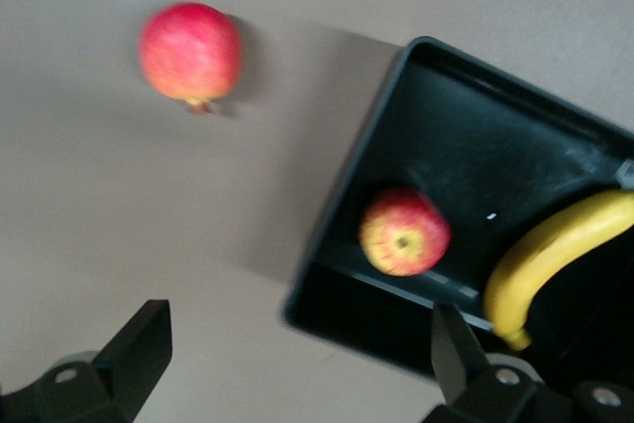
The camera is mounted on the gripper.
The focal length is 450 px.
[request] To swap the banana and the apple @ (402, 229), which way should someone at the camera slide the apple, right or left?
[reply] right
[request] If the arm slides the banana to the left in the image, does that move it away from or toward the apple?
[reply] toward
